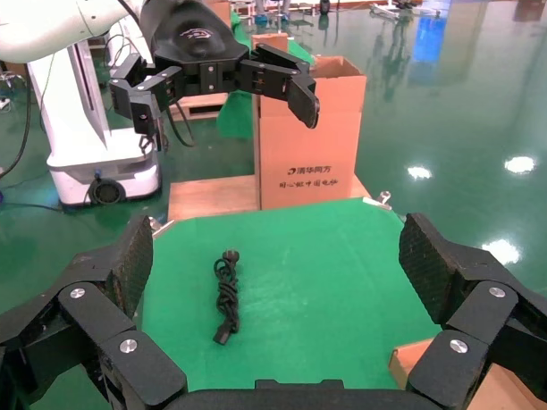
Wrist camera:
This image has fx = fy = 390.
What's the length of the vector from the tall carton at <311, 137> to point <274, 146>, in cm? Don't use digits. Answer: sixteen centimetres
I'd like to know which is nearer the camera: point <123, 187> or the tall carton at <311, 137>. Answer: the tall carton at <311, 137>
How far is point <187, 290> from where the picture was taken, in cm? Don't use digits. Answer: seventy-seven centimetres
How far does the camera sit from point <76, 147>, in cm? Don't use digits. Answer: two hundred thirteen centimetres
Of point <32, 200> and point <292, 133>, which one is farther from the camera? Answer: point <32, 200>
Depth to point <274, 146>, please. Give it in cm. Don't use digits. Answer: one hundred sixty-two centimetres
What's the distance between point <76, 147> and point <187, 290>, in cm? Don't use digits. Answer: one hundred seventy-two centimetres
